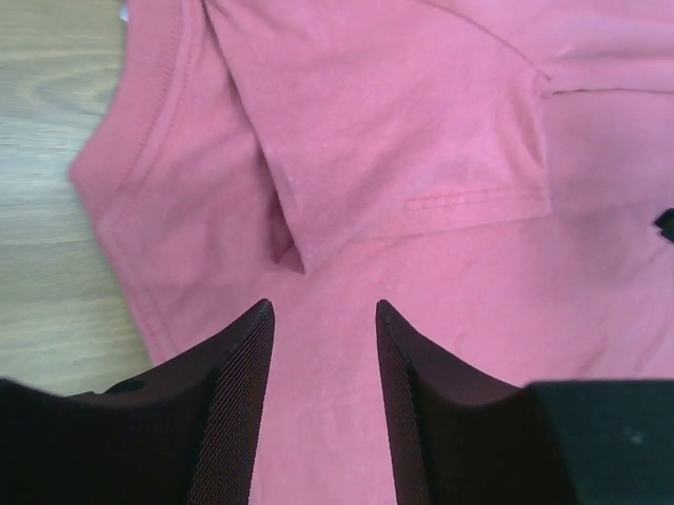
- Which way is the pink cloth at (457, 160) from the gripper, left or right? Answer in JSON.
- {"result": "right"}
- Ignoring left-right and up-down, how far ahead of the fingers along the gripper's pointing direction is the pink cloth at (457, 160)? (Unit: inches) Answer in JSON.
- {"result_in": 5}
